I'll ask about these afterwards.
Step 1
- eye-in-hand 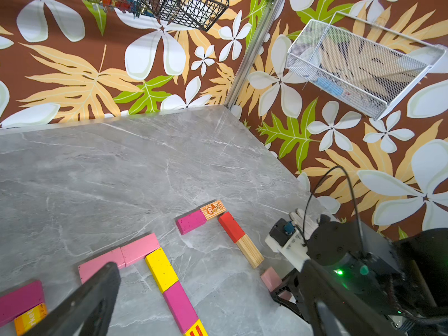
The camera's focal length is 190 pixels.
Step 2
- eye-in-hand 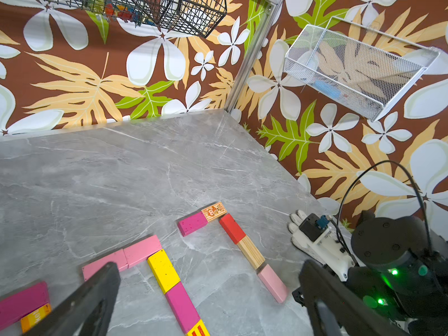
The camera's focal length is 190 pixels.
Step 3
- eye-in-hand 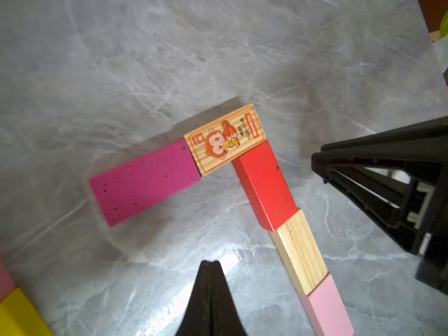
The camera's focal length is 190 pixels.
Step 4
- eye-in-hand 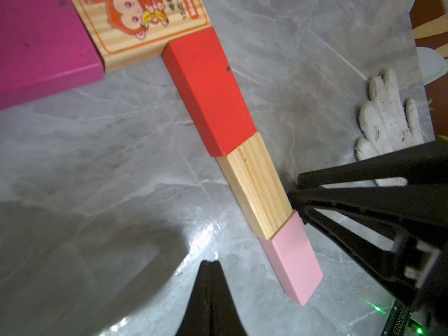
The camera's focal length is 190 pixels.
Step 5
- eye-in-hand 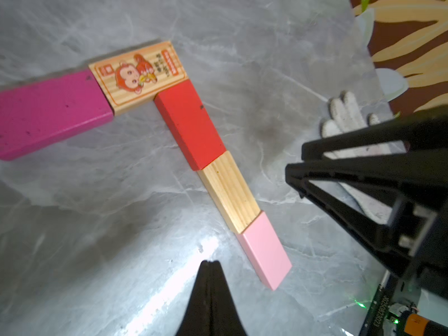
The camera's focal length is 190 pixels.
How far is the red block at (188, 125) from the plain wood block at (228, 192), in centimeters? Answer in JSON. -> {"result_cm": 5.9}
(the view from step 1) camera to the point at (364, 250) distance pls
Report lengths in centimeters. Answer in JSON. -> {"result_cm": 20.6}
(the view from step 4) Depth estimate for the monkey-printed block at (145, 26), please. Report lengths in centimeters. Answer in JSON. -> {"result_cm": 8.3}
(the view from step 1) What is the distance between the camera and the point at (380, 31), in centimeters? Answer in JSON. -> {"result_cm": 49.3}
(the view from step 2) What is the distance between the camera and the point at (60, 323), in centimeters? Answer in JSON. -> {"result_cm": 5.7}
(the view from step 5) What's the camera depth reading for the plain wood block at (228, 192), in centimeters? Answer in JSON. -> {"result_cm": 15.4}
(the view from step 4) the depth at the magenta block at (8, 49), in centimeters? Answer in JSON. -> {"result_cm": 5.8}
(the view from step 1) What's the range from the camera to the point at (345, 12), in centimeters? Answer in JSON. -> {"result_cm": 52.8}
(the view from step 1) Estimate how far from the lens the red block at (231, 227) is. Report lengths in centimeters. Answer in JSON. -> {"result_cm": 42.4}
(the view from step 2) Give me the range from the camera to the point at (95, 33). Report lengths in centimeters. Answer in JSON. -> {"result_cm": 37.5}
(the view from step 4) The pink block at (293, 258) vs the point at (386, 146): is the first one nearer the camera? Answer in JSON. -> {"result": true}
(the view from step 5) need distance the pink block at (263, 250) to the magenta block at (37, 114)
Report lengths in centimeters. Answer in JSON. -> {"result_cm": 18.1}
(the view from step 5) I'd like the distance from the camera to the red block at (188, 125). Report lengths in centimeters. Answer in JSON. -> {"result_cm": 14.0}
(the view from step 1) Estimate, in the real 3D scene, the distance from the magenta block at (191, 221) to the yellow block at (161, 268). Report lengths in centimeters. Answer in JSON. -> {"result_cm": 10.2}
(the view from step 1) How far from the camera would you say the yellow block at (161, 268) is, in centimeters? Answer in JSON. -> {"result_cm": 31.1}
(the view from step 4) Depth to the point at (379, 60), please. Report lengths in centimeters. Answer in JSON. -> {"result_cm": 23.8}
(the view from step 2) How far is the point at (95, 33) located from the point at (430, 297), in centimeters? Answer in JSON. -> {"result_cm": 65.0}
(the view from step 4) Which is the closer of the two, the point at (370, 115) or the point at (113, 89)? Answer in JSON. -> {"result": "point at (113, 89)"}
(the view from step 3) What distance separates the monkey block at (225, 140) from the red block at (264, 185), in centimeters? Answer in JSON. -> {"result_cm": 4.5}
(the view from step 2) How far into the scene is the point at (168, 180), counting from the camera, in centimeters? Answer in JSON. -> {"result_cm": 45.8}
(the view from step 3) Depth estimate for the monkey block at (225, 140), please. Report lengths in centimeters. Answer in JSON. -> {"result_cm": 13.4}
